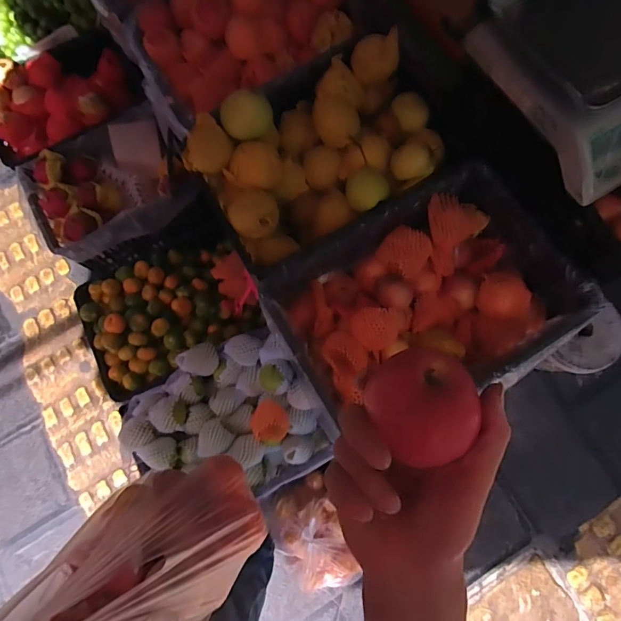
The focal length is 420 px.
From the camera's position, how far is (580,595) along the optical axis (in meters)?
1.172

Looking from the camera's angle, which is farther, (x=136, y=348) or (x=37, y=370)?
(x=37, y=370)

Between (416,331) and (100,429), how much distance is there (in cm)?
106.9

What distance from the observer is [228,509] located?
1.875 ft

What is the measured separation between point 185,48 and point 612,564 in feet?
5.586

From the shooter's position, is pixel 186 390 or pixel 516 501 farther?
pixel 516 501

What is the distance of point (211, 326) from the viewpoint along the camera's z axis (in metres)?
1.118

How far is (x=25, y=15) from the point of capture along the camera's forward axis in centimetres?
129.5

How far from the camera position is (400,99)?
0.792 meters

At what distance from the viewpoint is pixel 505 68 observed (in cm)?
65.0

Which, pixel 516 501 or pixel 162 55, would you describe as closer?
pixel 162 55

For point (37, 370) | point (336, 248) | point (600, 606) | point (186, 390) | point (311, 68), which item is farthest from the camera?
point (37, 370)

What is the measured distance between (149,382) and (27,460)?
63.8 cm

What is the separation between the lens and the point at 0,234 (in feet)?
5.005

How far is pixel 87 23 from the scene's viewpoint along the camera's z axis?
136.4cm

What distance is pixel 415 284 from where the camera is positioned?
32.10 inches

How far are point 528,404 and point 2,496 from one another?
1.669 metres

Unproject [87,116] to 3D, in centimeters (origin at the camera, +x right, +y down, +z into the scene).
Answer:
(-67.6, -58.7, 127.9)

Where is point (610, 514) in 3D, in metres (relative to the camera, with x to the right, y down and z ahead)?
(0.877, 0.596, 1.238)

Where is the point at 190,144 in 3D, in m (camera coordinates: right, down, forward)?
(-0.218, -0.302, 0.771)

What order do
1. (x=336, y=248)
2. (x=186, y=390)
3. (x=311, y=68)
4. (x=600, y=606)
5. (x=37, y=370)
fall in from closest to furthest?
1. (x=336, y=248)
2. (x=311, y=68)
3. (x=186, y=390)
4. (x=600, y=606)
5. (x=37, y=370)

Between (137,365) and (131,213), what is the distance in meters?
0.447

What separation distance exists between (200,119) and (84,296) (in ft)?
2.068
